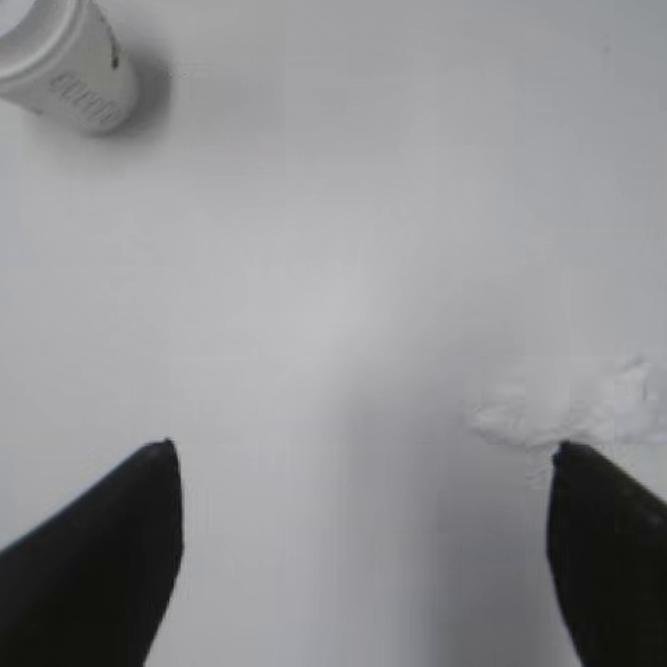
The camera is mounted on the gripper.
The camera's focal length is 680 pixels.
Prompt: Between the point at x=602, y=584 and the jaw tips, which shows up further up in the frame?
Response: The jaw tips are further up in the frame.

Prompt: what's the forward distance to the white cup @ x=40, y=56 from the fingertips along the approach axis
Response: Roughly 21.1 centimetres ahead of the tips.

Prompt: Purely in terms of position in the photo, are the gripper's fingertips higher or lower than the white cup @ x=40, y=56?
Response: The gripper's fingertips are lower in the photo.

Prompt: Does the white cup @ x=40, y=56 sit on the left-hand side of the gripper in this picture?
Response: yes

